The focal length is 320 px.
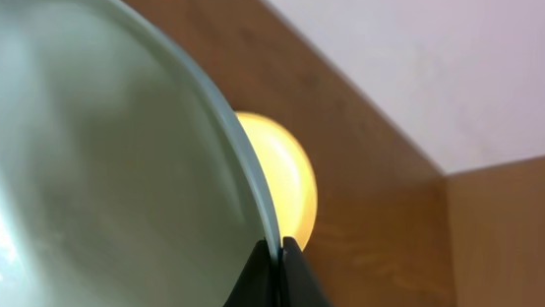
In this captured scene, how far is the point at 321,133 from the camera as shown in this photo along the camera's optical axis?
541 mm

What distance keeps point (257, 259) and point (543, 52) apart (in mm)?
663

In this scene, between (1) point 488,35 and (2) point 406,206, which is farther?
(2) point 406,206

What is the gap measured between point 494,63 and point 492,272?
0.43 meters

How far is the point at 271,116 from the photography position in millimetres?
468

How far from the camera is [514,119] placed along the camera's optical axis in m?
0.66

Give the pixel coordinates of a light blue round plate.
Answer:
[103, 169]

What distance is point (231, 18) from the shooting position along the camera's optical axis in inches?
18.47

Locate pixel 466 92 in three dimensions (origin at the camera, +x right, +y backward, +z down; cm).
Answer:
(38.2, -62.7, -11.9)

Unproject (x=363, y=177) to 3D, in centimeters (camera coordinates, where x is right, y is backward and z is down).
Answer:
(16.7, -59.1, 4.4)

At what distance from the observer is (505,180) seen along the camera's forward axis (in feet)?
2.46

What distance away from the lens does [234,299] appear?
0.210 ft

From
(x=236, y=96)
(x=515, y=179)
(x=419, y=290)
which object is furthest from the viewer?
(x=515, y=179)

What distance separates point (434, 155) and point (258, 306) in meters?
0.86

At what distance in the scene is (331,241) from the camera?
1.584ft

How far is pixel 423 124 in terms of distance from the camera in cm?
72.5

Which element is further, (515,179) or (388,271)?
(515,179)

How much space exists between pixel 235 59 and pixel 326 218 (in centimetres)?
27.2
